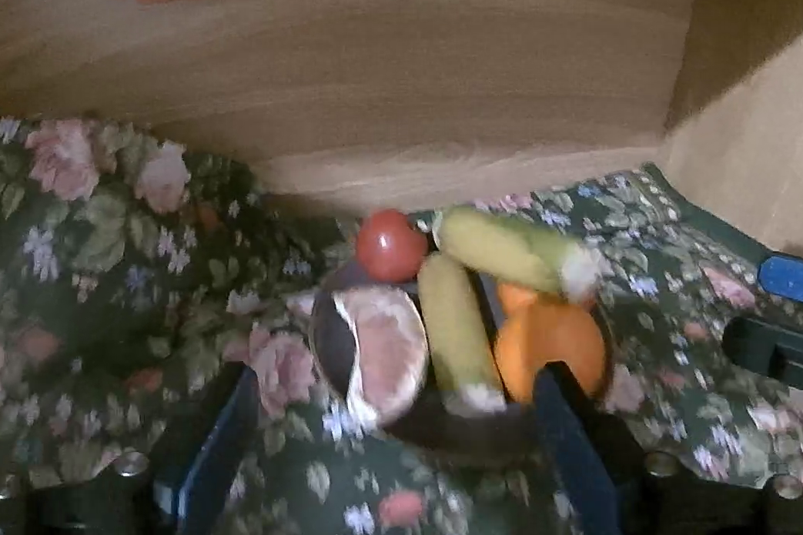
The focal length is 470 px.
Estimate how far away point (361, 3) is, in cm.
31.4
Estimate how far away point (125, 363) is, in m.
0.25
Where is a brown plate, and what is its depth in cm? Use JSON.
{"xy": [502, 439], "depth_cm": 23.2}
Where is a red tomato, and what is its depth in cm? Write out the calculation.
Pixel: (390, 248)
Opposite edges: (363, 223), (416, 274)
Apparent size = sqrt((416 - 363)**2 + (274 - 223)**2) = 74 px
Physical size ~ 4.8 cm
Depth = focal length * physical size / apparent size = 470 * 4.8 / 74 = 30.5 cm
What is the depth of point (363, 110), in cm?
36.6
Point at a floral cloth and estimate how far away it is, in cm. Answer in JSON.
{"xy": [48, 279], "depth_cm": 20.8}
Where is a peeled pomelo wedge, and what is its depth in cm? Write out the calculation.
Pixel: (382, 318)
Opposite edges: (355, 358), (427, 350)
Apparent size = sqrt((427 - 355)**2 + (358 - 350)**2) = 72 px
Physical size ~ 4.1 cm
Depth = focal length * physical size / apparent size = 470 * 4.1 / 72 = 26.8 cm
